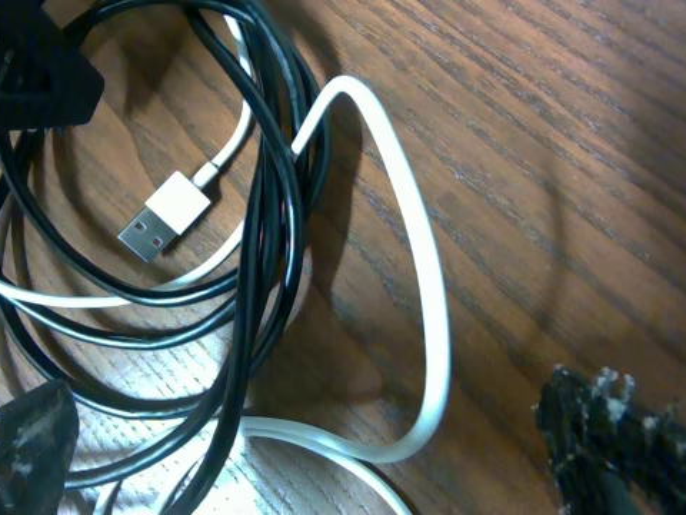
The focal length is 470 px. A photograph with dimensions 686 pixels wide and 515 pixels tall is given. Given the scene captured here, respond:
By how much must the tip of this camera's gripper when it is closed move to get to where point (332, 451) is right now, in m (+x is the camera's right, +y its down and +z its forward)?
(0.007, 0.015, 0.025)

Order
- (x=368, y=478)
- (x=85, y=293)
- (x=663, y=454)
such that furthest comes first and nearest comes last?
(x=85, y=293) > (x=368, y=478) > (x=663, y=454)

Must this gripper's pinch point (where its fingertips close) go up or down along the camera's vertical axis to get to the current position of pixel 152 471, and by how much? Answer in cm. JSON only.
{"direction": "down", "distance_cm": 2.7}

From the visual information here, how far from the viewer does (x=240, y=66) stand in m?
0.130

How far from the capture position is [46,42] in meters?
0.106

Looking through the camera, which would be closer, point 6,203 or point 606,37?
point 606,37

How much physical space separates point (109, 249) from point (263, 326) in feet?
0.189

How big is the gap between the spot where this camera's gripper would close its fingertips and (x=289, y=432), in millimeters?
29

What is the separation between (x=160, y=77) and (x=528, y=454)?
150mm

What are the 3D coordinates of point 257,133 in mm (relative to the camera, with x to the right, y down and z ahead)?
(-26, -37, 137)

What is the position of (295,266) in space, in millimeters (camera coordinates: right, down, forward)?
(-12, 2, 116)

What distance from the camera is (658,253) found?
117 millimetres

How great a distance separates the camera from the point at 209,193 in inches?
5.39

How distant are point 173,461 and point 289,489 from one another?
0.034 m

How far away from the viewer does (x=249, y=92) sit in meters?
0.124

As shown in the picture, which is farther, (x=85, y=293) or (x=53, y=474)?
(x=85, y=293)

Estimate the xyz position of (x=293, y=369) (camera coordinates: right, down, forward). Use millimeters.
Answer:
(-14, 31, 126)

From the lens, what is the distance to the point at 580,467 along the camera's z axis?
0.088 m

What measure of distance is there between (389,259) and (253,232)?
0.037 meters

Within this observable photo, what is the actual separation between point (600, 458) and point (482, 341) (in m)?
0.041

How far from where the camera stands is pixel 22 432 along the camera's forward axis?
0.238 feet

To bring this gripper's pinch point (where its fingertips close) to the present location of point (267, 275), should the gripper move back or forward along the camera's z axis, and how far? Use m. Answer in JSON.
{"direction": "forward", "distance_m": 0.018}

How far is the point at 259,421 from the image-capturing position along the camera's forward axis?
0.402 ft

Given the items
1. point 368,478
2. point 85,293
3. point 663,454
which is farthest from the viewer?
point 85,293

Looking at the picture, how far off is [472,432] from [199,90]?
12.5 centimetres

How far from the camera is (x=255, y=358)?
119 millimetres

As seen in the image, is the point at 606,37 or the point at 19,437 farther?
the point at 606,37
